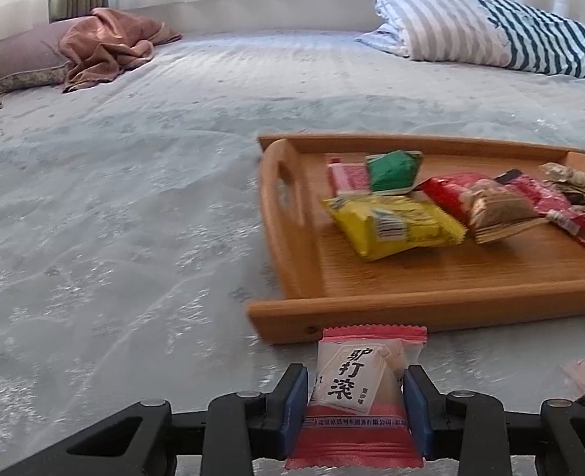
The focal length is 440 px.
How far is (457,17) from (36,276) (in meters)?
1.180

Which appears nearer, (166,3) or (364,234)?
(364,234)

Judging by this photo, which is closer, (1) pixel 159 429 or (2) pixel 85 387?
(1) pixel 159 429

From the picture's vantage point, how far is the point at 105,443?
0.082 metres

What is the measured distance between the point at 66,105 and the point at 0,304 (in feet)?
1.919

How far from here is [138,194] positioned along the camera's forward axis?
35.9 centimetres

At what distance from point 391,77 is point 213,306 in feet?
2.346

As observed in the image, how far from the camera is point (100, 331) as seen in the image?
226 millimetres

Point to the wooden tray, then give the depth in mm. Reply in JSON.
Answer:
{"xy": [479, 304], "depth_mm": 215}

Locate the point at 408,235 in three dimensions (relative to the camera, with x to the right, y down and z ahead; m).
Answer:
(0.071, -0.002, 0.263)

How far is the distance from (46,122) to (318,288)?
1.986 ft

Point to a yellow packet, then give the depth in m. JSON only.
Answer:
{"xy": [397, 224], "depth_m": 0.264}

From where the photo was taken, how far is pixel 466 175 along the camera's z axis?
0.308m

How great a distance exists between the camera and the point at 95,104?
67.8 centimetres

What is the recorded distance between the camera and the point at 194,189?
0.359 m

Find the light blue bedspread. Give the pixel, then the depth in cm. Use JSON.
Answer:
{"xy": [67, 227], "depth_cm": 31.9}

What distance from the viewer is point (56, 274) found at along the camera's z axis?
0.269 meters

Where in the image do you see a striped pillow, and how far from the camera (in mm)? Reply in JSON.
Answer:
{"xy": [509, 36], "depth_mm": 1056}

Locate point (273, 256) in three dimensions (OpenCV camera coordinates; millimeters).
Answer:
(-10, 10, 242)

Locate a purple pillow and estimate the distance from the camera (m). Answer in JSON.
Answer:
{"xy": [28, 58], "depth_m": 0.914}

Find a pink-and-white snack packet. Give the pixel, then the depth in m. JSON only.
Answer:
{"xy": [362, 392], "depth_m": 0.134}

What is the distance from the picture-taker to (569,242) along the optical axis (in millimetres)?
292

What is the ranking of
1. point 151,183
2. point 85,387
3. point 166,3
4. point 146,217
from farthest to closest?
1. point 166,3
2. point 151,183
3. point 146,217
4. point 85,387
